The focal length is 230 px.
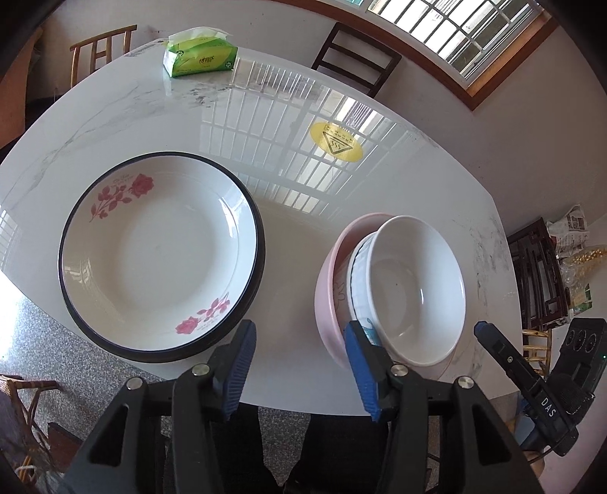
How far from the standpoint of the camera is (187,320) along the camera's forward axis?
0.15 m

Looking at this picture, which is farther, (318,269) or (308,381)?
(318,269)

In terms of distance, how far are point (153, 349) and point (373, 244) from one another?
160mm

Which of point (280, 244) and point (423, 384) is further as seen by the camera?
point (280, 244)

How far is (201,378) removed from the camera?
0.227 feet

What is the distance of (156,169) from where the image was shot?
0.587 feet

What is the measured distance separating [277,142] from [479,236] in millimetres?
508

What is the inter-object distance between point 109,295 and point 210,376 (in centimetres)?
14.0

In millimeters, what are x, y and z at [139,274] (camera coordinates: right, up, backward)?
(-132, -10, -159)

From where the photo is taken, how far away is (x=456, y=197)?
0.46 m

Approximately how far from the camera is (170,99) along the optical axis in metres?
0.26

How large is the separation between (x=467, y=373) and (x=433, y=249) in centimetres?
26.5

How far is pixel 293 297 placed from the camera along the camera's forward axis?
21.9 cm

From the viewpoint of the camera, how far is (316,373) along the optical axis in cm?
19.9

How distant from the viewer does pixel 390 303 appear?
18.7cm

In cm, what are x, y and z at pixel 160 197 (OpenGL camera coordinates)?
(-13.1, 6.2, -18.6)

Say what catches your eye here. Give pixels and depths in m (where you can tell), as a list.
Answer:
- green tissue pack [199, 57]
- rose plate [159, 254]: 0.172 m
- ribbed white bowl [359, 266]: 0.145 m
- plain white bowl [418, 289]: 0.193 m
- round yellow sticker [336, 141]: 0.344 m
- pink bowl [326, 296]: 0.146 m

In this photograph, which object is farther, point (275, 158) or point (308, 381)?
point (275, 158)
